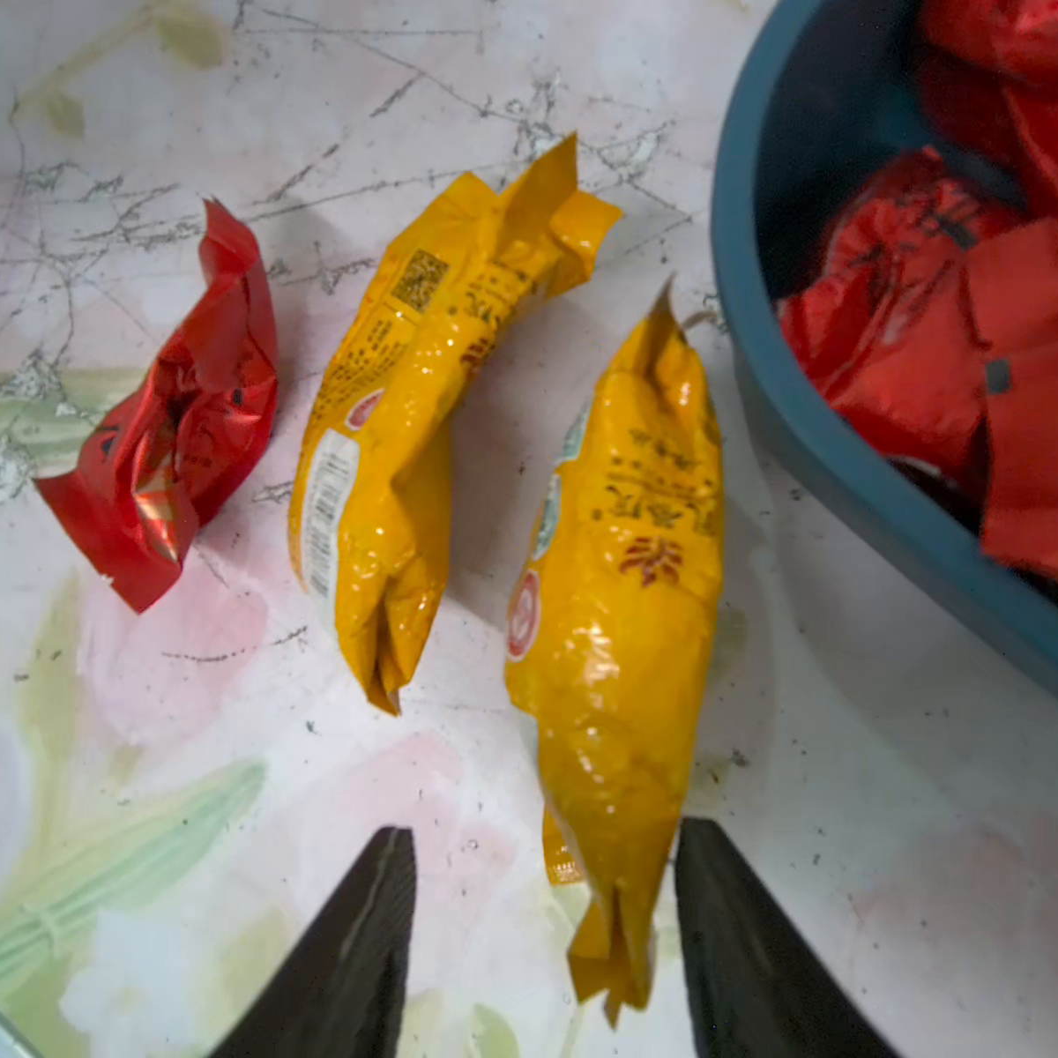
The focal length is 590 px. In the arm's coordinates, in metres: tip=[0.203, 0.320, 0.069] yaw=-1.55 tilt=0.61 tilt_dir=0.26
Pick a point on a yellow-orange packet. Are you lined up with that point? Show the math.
Yellow-orange packet: pixel (614, 600)
Where the gripper would land if lowered straight down: (545, 851)
Gap right in the picture ≈ 0.013 m
Gap up in the picture ≈ 0.039 m
Picture right, in the arm's axes = (cos(yaw), sin(yaw)) = (cos(-1.55), sin(-1.55)) = (0.021, -1.000)
Picture up, in the arm's axes = (-sin(yaw), cos(yaw)) = (1.000, 0.021)
Move = gap right × picture right + gap up × picture up = 0.013 × (0.021, -1.000) + 0.039 × (1.000, 0.021) = (0.039, -0.012) m
Target = tip + move = (0.203, 0.320) + (0.039, -0.012) = (0.242, 0.308) m
Distance to move = √(0.039² + (-0.012)²) = 0.041 m
Lined up (within 0.02 m)? 0.041 ≥ 0.02, so no
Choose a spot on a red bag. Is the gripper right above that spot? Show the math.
Red bag: pixel (174, 446)
Where the gripper would land if lowered straight down: (545, 851)
Gap right in the picture ≈ -0.098 m
Gap up in the picture ≈ 0.074 m
Picture right, in the arm's axes = (cos(yaw), sin(yaw)) = (cos(-1.55), sin(-1.55)) = (0.021, -1.000)
Picture up, in the arm's axes = (-sin(yaw), cos(yaw)) = (1.000, 0.021)
Move = gap right × picture right + gap up × picture up = -0.098 × (0.021, -1.000) + 0.074 × (1.000, 0.021) = (0.072, 0.100) m
Target = tip + move = (0.203, 0.320) + (0.072, 0.100) = (0.275, 0.420) m
Distance to move = √(0.072² + 0.100²) = 0.123 m
Lined up (within 0.02 m)? 0.123 ≥ 0.02, so no
